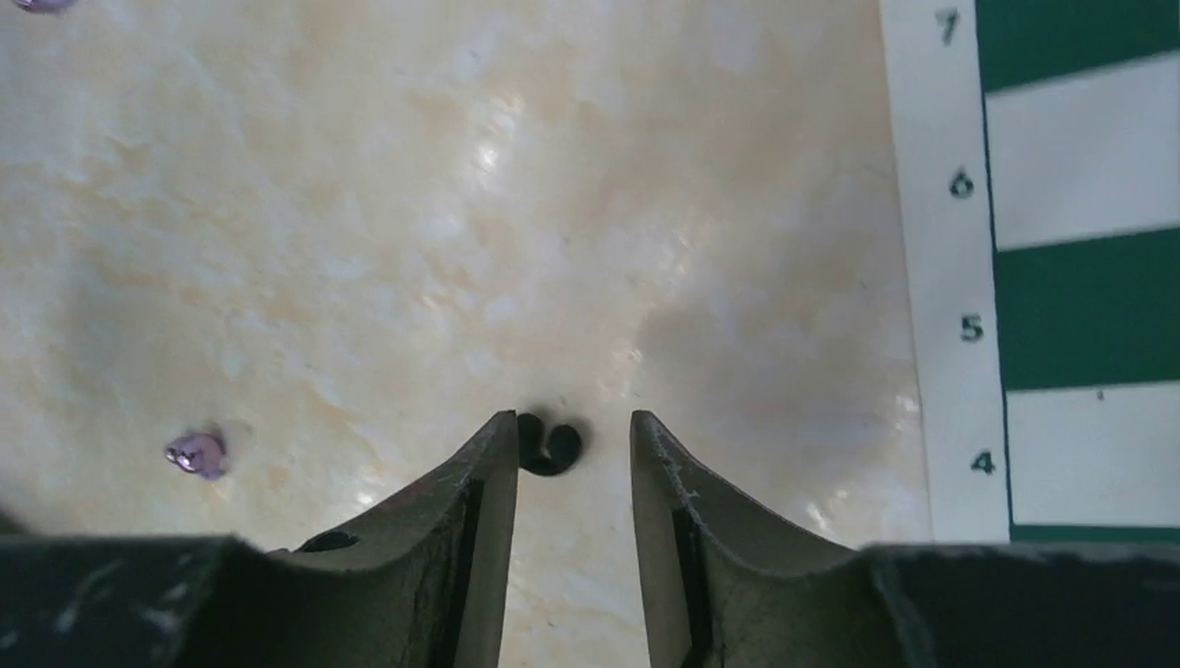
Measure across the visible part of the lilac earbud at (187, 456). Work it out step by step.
Actual size ≈ 2.7 cm
Endpoints: (166, 456), (224, 456)
Size in the image = 224 − 166 = 58 px
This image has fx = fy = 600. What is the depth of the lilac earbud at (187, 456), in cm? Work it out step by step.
Depth = focal length × actual size / size in the image = 600 × 2.7 / 58 = 27.9 cm
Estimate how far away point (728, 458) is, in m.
0.189
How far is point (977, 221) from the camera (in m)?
0.151
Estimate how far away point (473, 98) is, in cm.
19.6
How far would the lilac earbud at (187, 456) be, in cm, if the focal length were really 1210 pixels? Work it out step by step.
Depth = focal length × actual size / size in the image = 1210 × 2.7 / 58 = 56.3 cm
